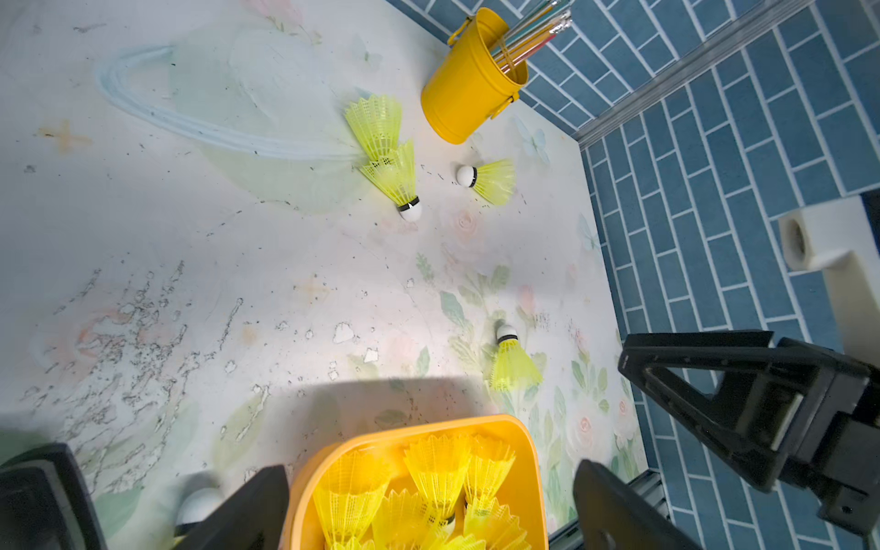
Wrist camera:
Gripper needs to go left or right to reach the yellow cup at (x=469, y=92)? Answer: right
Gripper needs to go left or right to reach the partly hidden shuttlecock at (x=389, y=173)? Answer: left
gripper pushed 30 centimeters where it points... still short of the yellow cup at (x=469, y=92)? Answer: Yes.
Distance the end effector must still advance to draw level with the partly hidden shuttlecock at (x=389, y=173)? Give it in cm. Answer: 28.9
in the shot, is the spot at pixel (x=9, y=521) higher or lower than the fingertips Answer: Lower.
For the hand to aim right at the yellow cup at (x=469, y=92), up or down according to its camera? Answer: up
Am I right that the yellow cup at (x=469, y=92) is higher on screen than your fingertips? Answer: Yes.
